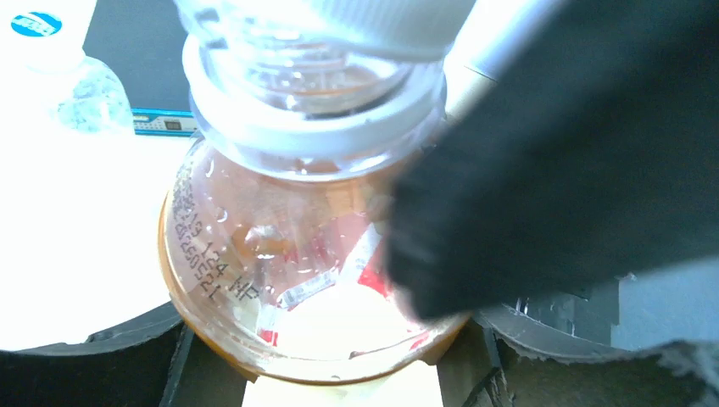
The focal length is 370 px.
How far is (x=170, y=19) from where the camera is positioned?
465mm

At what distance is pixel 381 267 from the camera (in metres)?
0.075

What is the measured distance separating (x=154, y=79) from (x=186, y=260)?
1.408 feet

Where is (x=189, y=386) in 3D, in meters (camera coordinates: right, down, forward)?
(-0.040, 0.041, 0.082)

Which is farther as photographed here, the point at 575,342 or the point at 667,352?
the point at 575,342

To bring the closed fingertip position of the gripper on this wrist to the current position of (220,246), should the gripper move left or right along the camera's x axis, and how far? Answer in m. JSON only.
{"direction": "left", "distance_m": 0.021}

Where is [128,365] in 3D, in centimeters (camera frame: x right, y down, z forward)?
(-4.0, 2.7, 6.1)

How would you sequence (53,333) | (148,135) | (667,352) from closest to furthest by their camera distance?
(667,352) → (53,333) → (148,135)

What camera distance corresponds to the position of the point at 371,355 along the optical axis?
0.272 feet

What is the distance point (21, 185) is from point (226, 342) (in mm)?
438

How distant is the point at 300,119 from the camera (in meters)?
0.066

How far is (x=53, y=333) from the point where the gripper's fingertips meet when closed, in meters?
0.327

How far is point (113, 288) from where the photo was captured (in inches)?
13.58

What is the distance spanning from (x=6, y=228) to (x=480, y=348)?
1.491 feet

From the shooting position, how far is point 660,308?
48.3 cm

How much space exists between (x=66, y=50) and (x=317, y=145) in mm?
242

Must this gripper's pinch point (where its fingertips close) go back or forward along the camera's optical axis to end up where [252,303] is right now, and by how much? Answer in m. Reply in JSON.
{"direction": "back", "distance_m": 0.075}

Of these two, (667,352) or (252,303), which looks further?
(252,303)

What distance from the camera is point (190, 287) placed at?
7.2 centimetres

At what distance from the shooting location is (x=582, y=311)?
17.76 inches

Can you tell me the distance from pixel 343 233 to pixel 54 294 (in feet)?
1.274

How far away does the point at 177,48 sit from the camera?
445 millimetres

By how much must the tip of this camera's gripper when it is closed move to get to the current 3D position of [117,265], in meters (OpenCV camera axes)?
(-0.235, 0.035, 0.207)

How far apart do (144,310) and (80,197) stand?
143 millimetres

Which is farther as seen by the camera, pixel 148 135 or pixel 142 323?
pixel 148 135

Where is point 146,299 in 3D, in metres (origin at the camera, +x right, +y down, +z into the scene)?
(-0.209, 0.091, 0.348)

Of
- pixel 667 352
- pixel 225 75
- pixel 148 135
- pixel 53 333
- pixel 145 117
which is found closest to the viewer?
pixel 667 352
